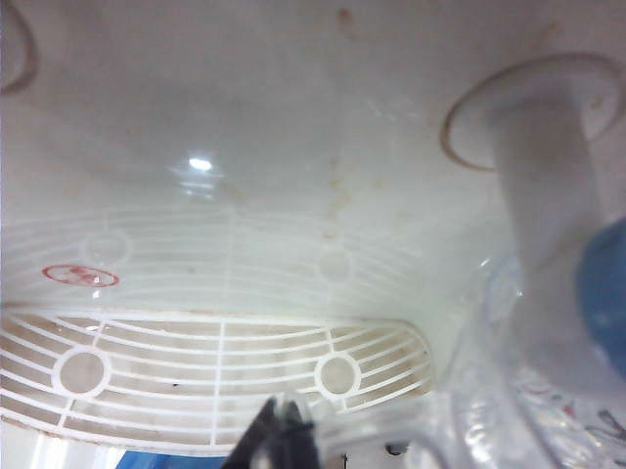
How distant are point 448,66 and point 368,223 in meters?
0.06

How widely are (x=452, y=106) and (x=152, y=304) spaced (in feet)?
0.58

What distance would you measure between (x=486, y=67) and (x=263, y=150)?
0.05 meters

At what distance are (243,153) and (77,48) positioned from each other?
0.04 meters

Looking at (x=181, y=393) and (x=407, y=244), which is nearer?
(x=407, y=244)

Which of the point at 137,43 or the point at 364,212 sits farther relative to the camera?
the point at 364,212

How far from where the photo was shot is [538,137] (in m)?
0.08

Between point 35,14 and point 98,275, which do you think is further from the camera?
point 98,275

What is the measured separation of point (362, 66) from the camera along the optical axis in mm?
74

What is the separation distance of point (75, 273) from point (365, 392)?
0.488 feet

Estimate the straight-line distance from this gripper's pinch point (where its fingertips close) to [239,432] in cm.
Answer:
13.5

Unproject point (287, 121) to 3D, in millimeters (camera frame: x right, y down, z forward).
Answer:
(-7, -22, 87)

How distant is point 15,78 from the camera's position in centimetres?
7.6

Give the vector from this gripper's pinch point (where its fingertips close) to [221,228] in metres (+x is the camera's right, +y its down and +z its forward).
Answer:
(-0.021, -0.040, 0.038)

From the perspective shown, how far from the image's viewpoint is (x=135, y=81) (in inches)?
3.03

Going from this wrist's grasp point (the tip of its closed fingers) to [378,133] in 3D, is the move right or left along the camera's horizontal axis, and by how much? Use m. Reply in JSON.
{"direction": "right", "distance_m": 0.021}

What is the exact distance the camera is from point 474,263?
0.16 meters

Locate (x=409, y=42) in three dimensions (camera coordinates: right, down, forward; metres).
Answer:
(0.014, -0.030, 0.069)

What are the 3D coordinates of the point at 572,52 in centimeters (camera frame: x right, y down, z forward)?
(4.0, -2.9, 7.1)

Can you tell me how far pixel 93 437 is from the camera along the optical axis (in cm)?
19.8

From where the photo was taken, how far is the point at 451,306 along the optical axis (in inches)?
8.24

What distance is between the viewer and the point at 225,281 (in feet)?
0.60

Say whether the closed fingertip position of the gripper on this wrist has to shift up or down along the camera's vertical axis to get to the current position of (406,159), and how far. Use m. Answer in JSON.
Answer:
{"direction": "up", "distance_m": 0.055}

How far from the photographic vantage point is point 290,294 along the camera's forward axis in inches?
7.82

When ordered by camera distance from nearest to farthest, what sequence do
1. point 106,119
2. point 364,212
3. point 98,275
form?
point 106,119, point 364,212, point 98,275

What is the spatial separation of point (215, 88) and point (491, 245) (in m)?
0.10

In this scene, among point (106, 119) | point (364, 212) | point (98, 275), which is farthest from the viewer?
point (98, 275)
